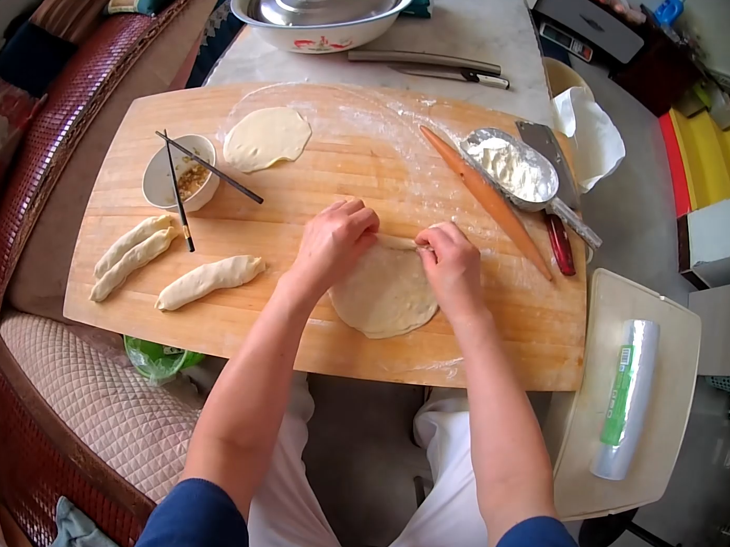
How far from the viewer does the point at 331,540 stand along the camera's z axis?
0.35 metres

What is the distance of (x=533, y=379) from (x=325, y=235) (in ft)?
1.20

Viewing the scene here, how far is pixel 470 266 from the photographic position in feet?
1.22

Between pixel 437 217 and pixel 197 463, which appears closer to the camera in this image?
pixel 197 463

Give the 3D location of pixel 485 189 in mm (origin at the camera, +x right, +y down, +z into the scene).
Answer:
(182, -128, 450)

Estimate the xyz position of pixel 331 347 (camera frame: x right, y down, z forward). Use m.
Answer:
(-0.044, 0.099, 0.423)

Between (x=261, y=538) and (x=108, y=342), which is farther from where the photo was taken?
(x=108, y=342)

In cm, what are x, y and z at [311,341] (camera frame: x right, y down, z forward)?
(-7.3, 9.1, 42.3)

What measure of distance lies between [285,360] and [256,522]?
0.22 meters

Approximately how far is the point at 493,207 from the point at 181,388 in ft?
2.59

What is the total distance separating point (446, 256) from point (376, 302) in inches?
4.63

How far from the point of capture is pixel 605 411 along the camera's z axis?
0.45 metres

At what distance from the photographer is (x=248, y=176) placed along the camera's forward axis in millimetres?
472

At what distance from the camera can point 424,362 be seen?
0.42 m

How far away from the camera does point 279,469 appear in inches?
13.47

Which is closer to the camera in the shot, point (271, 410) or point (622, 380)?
point (271, 410)

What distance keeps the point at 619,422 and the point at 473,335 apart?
0.38m

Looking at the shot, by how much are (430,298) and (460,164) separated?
21.0 cm

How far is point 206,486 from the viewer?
0.21 m

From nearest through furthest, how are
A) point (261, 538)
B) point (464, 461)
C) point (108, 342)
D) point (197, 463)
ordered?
point (197, 463) < point (261, 538) < point (464, 461) < point (108, 342)

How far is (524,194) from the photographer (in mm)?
477

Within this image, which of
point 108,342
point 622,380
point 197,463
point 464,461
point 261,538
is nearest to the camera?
point 197,463

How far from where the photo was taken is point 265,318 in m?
0.35
